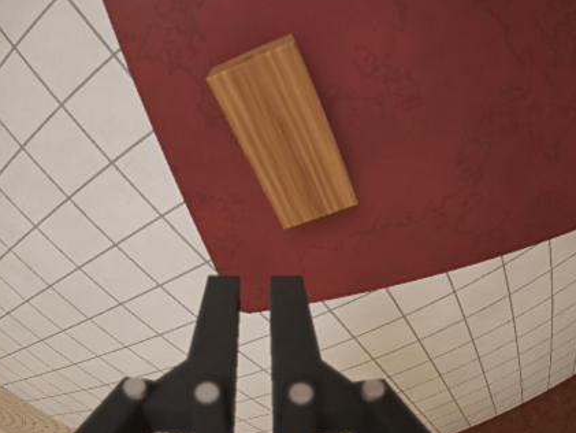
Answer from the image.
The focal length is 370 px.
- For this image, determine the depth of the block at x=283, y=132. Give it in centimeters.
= 18.9
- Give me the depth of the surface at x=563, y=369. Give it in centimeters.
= 46.3
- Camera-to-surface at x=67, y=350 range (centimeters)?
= 35.6
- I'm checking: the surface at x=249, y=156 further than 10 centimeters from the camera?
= yes
